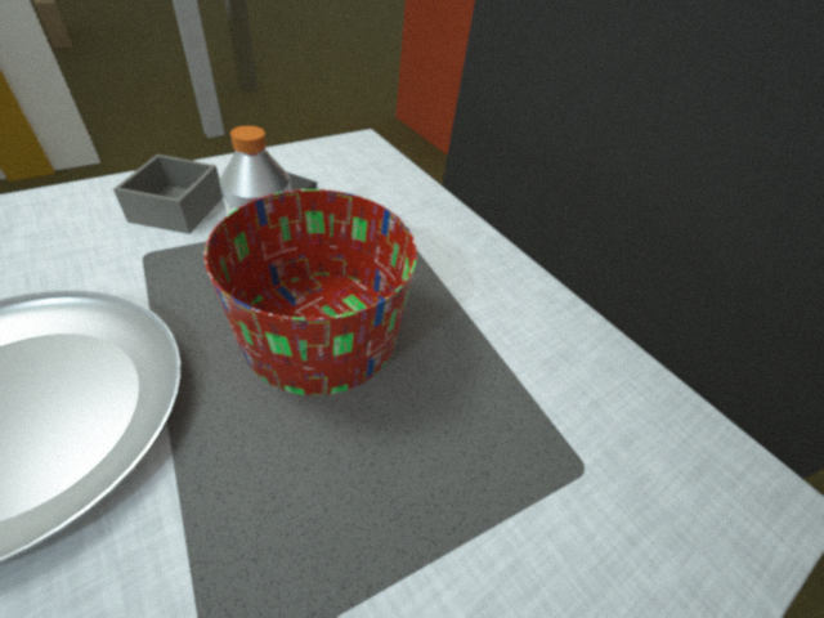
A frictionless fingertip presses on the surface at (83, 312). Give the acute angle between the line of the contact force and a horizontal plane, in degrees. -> about 69 degrees
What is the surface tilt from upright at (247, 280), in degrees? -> about 4 degrees
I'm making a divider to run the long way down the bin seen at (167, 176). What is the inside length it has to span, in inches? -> about 3.2 in
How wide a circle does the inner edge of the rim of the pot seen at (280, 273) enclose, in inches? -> about 6.8 in
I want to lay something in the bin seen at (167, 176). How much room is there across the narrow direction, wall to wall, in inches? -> about 2.8 in
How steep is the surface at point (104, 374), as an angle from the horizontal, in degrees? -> about 0 degrees
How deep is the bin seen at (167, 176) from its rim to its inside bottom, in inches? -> about 1.7 in
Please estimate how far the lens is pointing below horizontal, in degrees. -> about 46 degrees
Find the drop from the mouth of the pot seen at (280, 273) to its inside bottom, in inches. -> about 4.1 in
